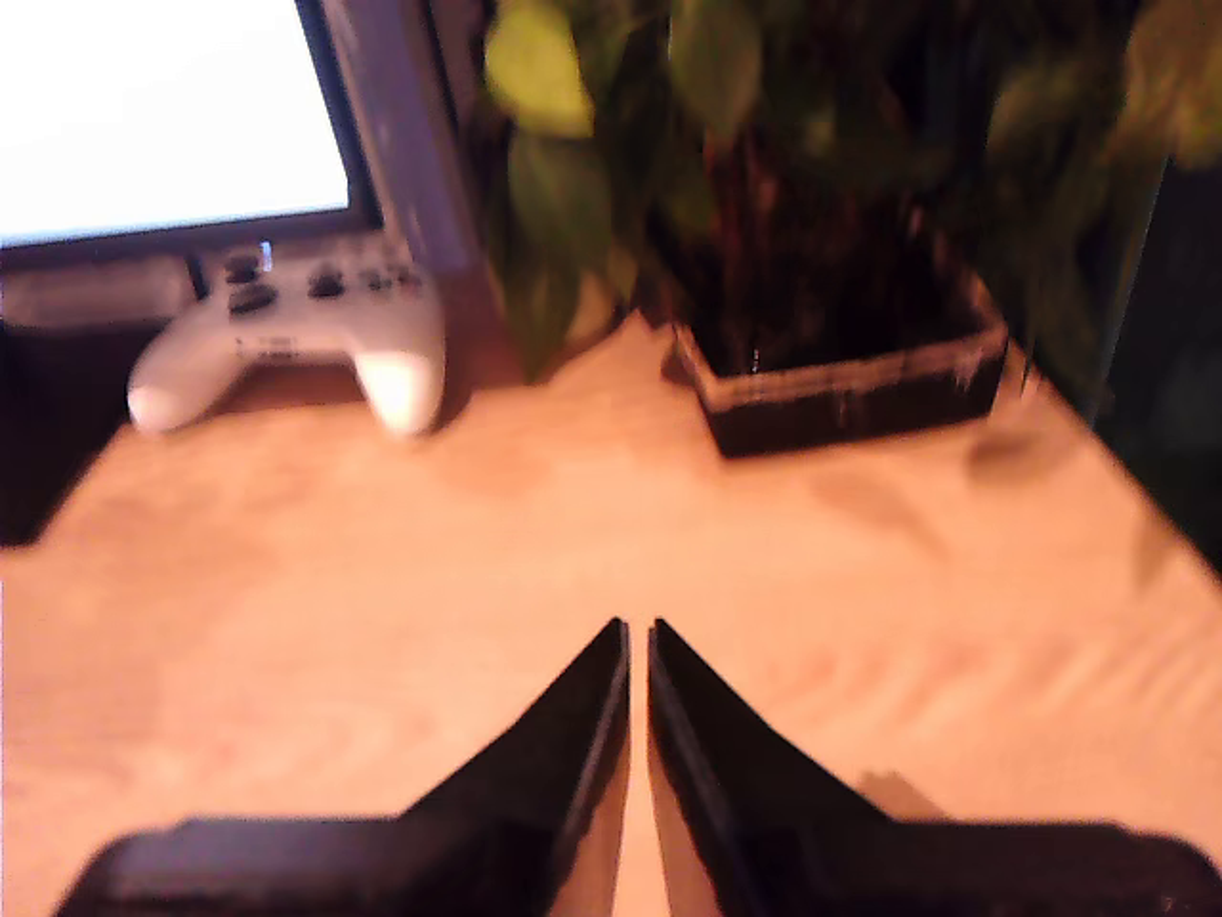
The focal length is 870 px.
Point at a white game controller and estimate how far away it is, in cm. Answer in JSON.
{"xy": [358, 306], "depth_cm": 42.2}
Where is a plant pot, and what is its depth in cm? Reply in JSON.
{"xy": [936, 383], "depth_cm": 34.5}
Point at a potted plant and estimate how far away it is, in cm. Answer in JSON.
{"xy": [804, 161], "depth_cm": 33.9}
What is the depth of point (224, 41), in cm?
28.8
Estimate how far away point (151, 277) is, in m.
0.506
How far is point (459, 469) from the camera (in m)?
0.386
